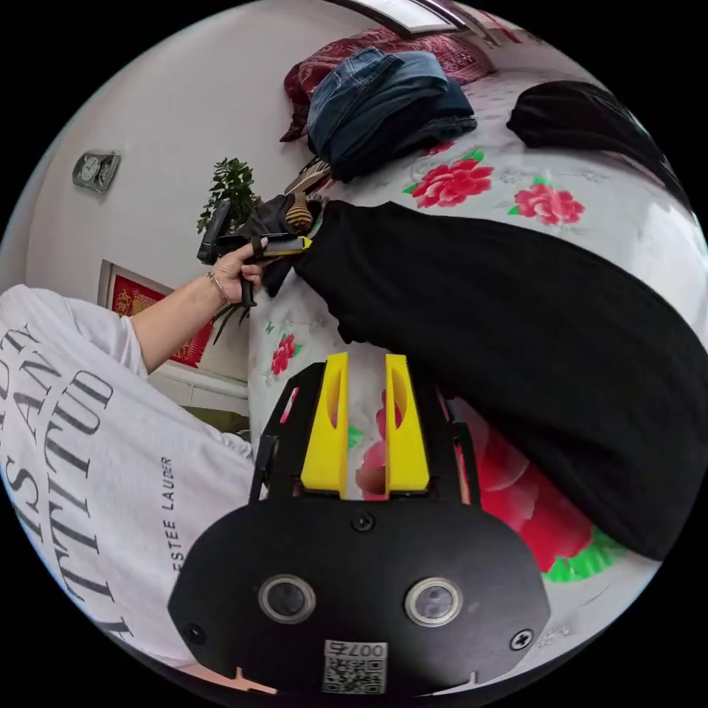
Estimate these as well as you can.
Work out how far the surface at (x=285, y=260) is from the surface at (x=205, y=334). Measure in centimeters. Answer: 137.6 cm
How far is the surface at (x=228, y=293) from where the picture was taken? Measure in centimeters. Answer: 30.9 cm
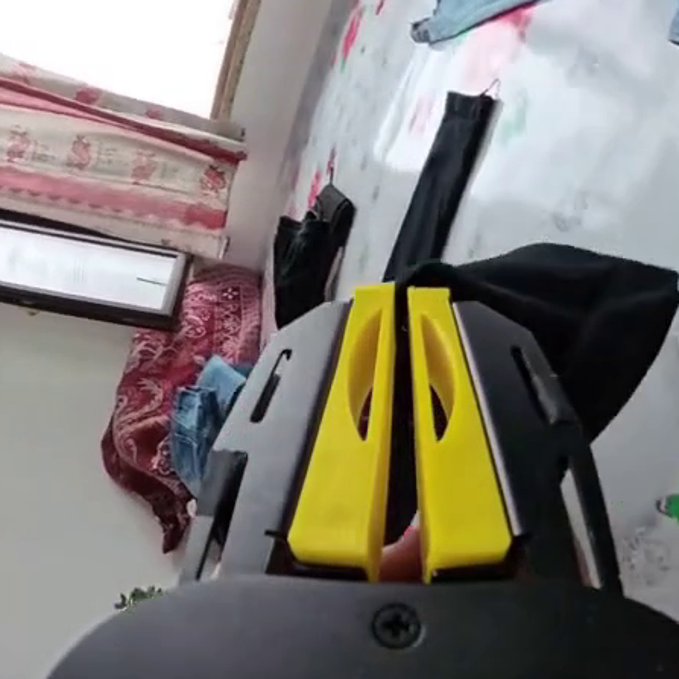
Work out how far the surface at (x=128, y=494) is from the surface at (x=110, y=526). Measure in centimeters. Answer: 15.1 cm
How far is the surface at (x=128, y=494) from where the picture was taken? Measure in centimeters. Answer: 157.6 cm
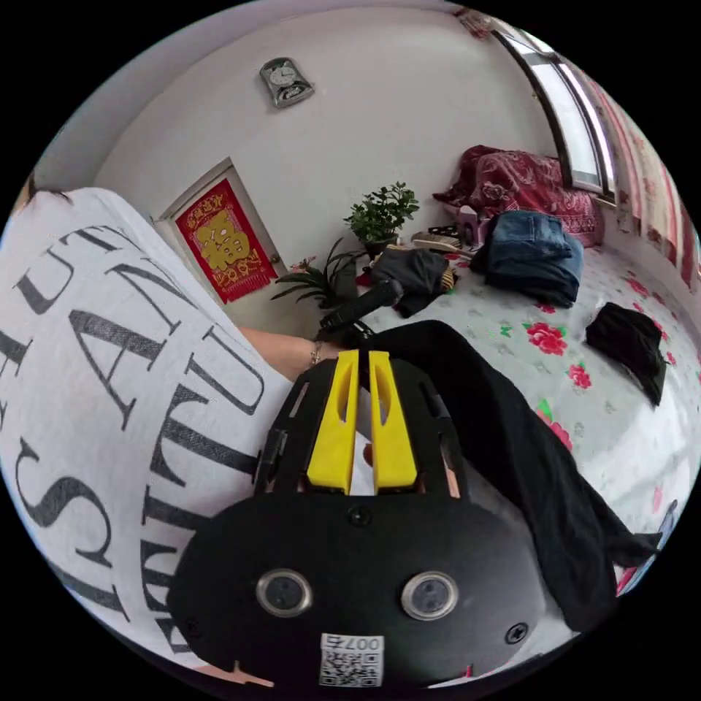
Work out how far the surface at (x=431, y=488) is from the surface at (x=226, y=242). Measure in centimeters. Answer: 173.4 cm
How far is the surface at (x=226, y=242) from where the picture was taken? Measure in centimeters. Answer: 120.3 cm
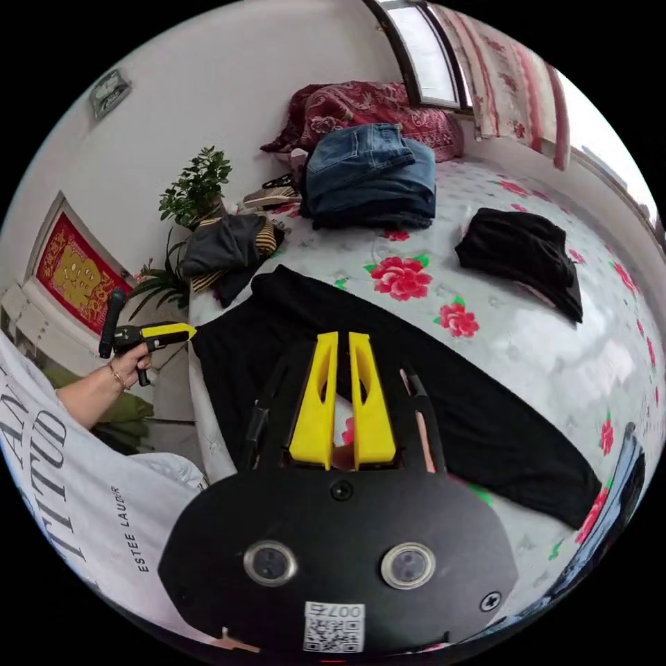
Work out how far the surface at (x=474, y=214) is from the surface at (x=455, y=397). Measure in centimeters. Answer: 58.2 cm
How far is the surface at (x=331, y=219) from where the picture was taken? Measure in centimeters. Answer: 47.0 cm
